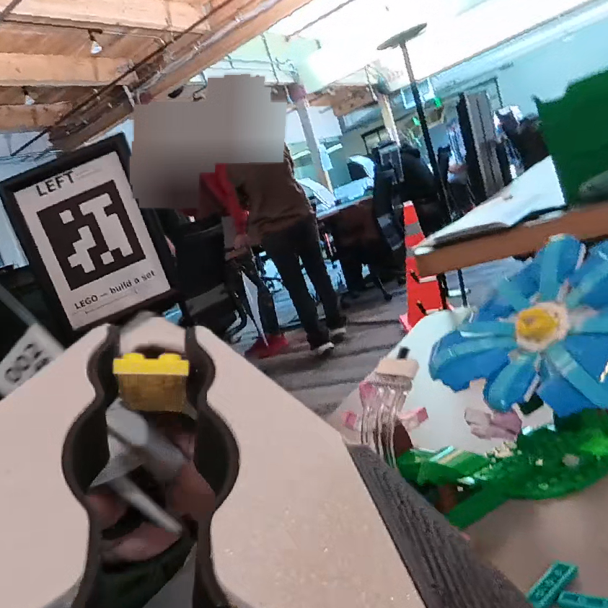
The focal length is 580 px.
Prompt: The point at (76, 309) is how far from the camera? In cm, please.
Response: Depth: 99.9 centimeters.

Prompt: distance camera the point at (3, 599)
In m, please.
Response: I'd say 0.059 meters.

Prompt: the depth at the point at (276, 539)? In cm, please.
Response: I'd estimate 7.6 centimeters.

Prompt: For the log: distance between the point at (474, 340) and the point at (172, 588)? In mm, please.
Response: Around 231 millimeters.

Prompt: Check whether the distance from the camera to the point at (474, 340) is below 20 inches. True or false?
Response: True

